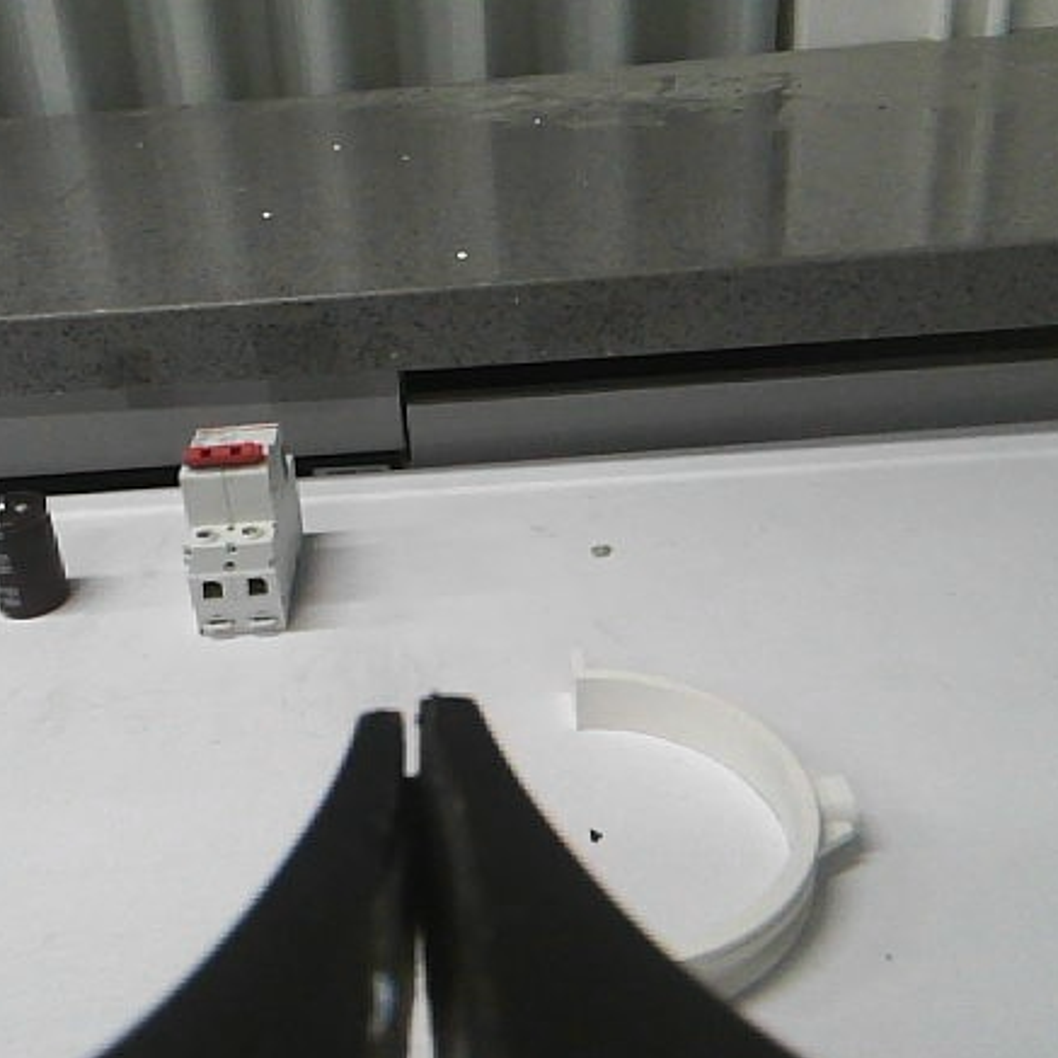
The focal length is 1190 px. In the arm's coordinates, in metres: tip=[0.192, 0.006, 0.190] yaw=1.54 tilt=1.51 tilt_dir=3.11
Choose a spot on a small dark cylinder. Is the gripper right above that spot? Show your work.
Small dark cylinder: pixel (18, 555)
Spot straight below the gripper: below the picture
Offset right in the picture ≈ -0.175 m
Offset up in the picture ≈ 0.337 m
Picture right, in the arm's axes = (cos(yaw), sin(yaw)) = (cos(1.54), sin(1.54)) = (0.031, 1.000)
Picture up, in the arm's axes = (-sin(yaw), cos(yaw)) = (-1.000, 0.031)
Move = offset right × picture right + offset up × picture up = -0.175 × (0.031, 1.000) + 0.337 × (-1.000, 0.031) = (-0.342, -0.165) m
Target = tip + move = (0.192, 0.006) + (-0.342, -0.165) = (-0.150, -0.159) m
Length of the move = √((-0.342)² + (-0.165)²) = 0.380 m
Lined up (within 0.02 m)? 0.380 ≥ 0.02, so no
